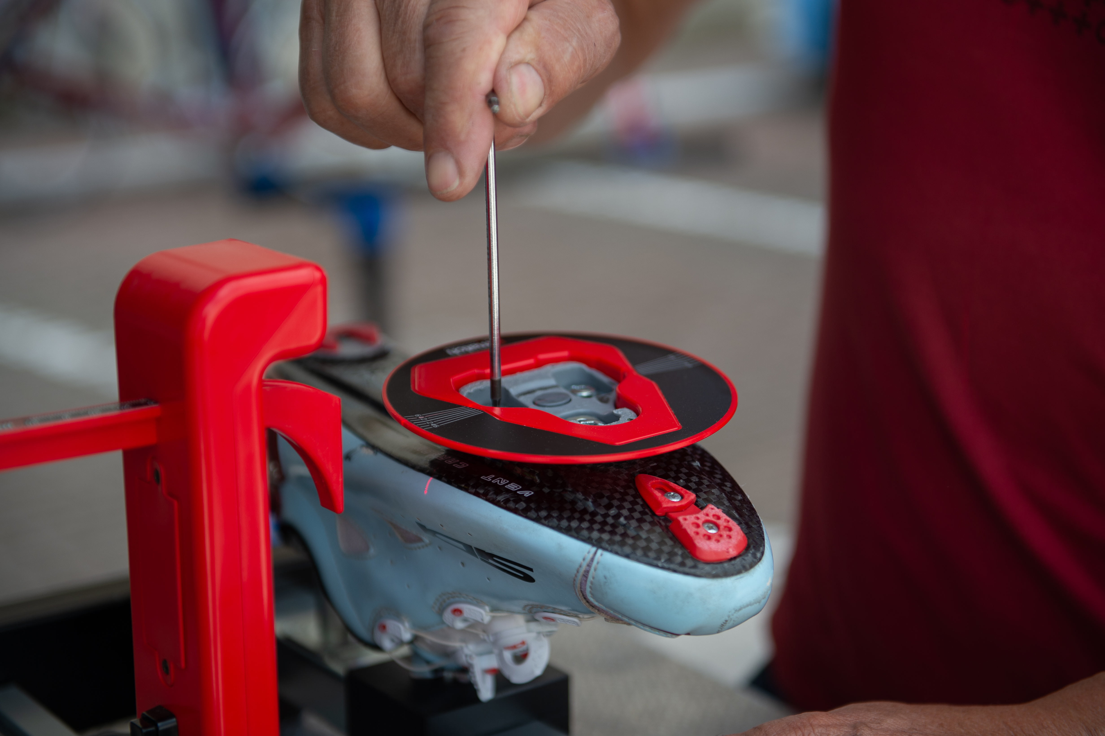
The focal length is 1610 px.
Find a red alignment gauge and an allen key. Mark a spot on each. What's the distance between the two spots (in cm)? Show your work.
Red alignment gauge: pixel (562, 399), depth: about 53.0 cm
Allen key: pixel (493, 273), depth: about 50.3 cm
Difference in the image plane: about 4.5 cm
Depth difference = 53.0 - 50.3 = 2.7 cm
Total distance = sqrt(difference in the image plane^2 + depth difference^2) = sqrt(4.5^2 + 2.7^2) = 5.2 cm
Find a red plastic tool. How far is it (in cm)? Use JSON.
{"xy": [540, 356], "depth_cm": 55.5}
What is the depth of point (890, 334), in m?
0.72
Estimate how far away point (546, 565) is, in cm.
47.6
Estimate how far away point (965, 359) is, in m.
0.68
